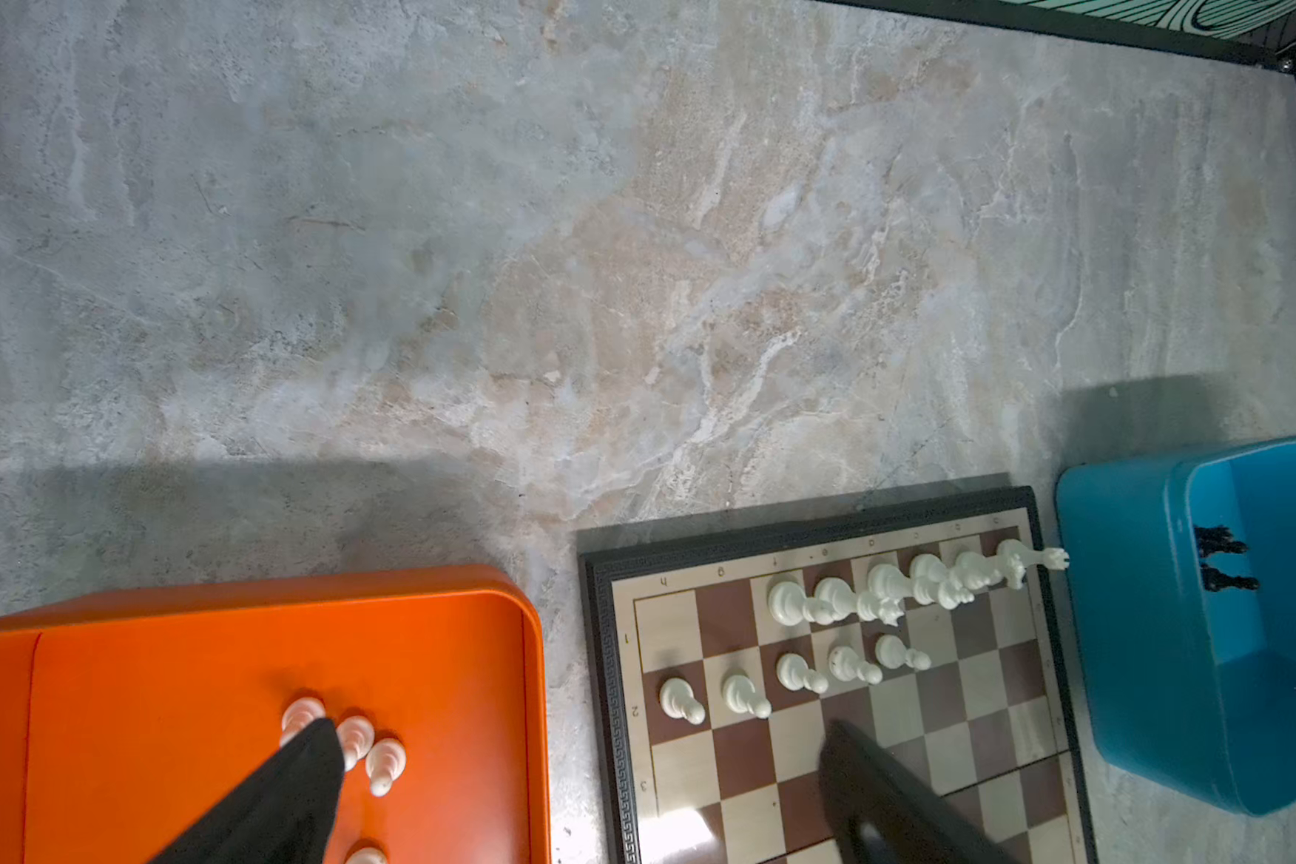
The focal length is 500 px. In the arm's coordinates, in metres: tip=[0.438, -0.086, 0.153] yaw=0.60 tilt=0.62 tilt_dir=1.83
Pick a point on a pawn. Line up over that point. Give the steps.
Pawn: pixel (799, 676)
Going straight down, the gripper lands at: (503, 612)
Offset right in the picture: about 0.143 m
Offset up in the picture: about -0.032 m
Picture right, in the arm's axes = (cos(yaw), sin(yaw)) = (cos(0.60), sin(0.60)) = (0.825, 0.565)
Picture up, in the arm's axes = (-sin(yaw), cos(yaw)) = (-0.565, 0.825)
Move = offset right * picture right + offset up * picture up = 0.143 * (0.825, 0.565) + (-0.032) * (-0.565, 0.825) = (0.136, 0.054) m
Goal = tip + move = (0.438, -0.086) + (0.136, 0.054) = (0.574, -0.032) m
Length of the move = sqrt(0.136^2 + 0.054^2) = 0.146 m
Already lined up (within 0.02 m)? 0.146 >= 0.02, so no
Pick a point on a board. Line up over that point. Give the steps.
Board: pixel (715, 815)
Going straight down, the gripper lands at: (503, 612)
Offset right in the picture: about 0.100 m
Offset up in the picture: about -0.090 m
Picture right, in the arm's axes = (cos(yaw), sin(yaw)) = (cos(0.60), sin(0.60)) = (0.825, 0.565)
Picture up, in the arm's axes = (-sin(yaw), cos(yaw)) = (-0.565, 0.825)
Move = offset right * picture right + offset up * picture up = 0.100 * (0.825, 0.565) + (-0.090) * (-0.565, 0.825) = (0.133, -0.018) m
Goal = tip + move = (0.438, -0.086) + (0.133, -0.018) = (0.571, -0.104) m
Length of the move = sqrt(0.133^2 + (-0.018)^2) = 0.134 m
Already lined up (within 0.02 m)? 0.134 >= 0.02, so no
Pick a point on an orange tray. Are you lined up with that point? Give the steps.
Orange tray: pixel (74, 726)
Going straight down, the gripper lands at: (503, 612)
Offset right in the picture: about -0.160 m
Offset up in the picture: about -0.032 m
Picture right, in the arm's axes = (cos(yaw), sin(yaw)) = (cos(0.60), sin(0.60)) = (0.825, 0.565)
Picture up, in the arm's axes = (-sin(yaw), cos(yaw)) = (-0.565, 0.825)
Move = offset right * picture right + offset up * picture up = -0.160 * (0.825, 0.565) + (-0.032) * (-0.565, 0.825) = (-0.114, -0.117) m
Goal = tip + move = (0.438, -0.086) + (-0.114, -0.117) = (0.324, -0.203) m
Length of the move = sqrt((-0.114)^2 + (-0.117)^2) = 0.163 m
Lined up (within 0.02 m)? 0.163 >= 0.02, so no
